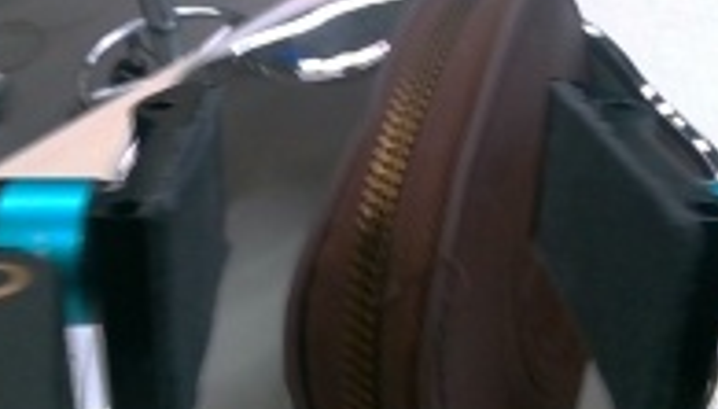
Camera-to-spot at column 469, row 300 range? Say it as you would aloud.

Eleven centimetres.

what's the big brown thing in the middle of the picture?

a zippered pouch or bag

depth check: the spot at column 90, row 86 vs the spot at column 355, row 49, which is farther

The spot at column 90, row 86.

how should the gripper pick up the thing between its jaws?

close the jaws gently on its two sides so it doesn't get squashed, then lift slowly.

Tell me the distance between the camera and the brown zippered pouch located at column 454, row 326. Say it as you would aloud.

Eleven centimetres.

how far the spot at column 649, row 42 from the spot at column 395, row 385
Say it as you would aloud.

Twenty-eight centimetres.

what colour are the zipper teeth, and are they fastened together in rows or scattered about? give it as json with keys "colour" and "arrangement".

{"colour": "gold", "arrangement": "rows"}

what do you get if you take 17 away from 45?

28

